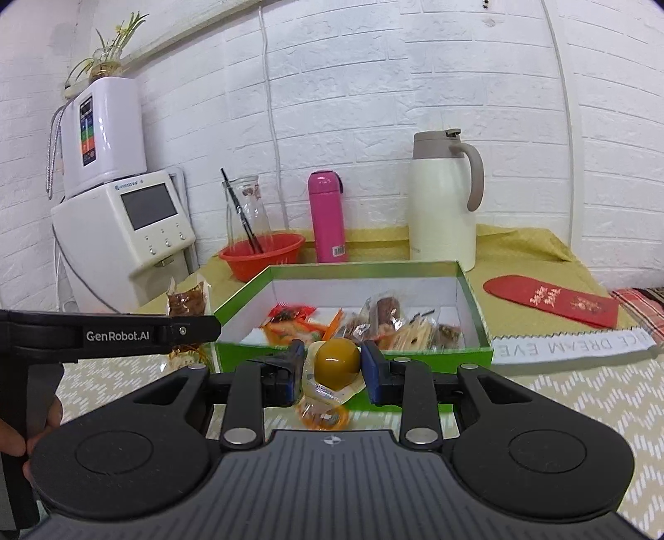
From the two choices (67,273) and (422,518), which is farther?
(67,273)

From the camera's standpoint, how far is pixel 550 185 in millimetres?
520

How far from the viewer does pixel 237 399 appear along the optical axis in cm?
6.9

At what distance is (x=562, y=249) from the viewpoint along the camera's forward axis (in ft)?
1.732

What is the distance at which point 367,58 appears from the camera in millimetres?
536

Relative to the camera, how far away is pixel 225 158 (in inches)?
27.49

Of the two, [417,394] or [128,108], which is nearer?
[417,394]

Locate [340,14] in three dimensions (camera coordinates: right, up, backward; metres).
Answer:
(0.014, 0.558, -0.507)

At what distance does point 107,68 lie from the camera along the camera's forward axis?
523 mm

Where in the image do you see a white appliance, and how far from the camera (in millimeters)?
(125,232), 569 millimeters

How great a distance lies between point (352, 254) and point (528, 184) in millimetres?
413

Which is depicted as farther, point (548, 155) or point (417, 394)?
point (548, 155)

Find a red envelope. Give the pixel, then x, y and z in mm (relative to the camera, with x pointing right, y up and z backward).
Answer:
[552, 305], at (313, -50, -360)

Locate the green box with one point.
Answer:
(470, 300)

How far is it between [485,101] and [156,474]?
68.7 cm

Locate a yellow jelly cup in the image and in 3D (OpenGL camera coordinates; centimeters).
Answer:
[336, 357], at (0.1, -3.6, -12.2)

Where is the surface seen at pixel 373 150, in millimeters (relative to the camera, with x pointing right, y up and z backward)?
(83, 246, -606)

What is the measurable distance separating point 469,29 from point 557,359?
2.053 feet

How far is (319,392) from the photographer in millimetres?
121

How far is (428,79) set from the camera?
0.522m

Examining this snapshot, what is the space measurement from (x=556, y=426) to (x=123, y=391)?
0.404 metres
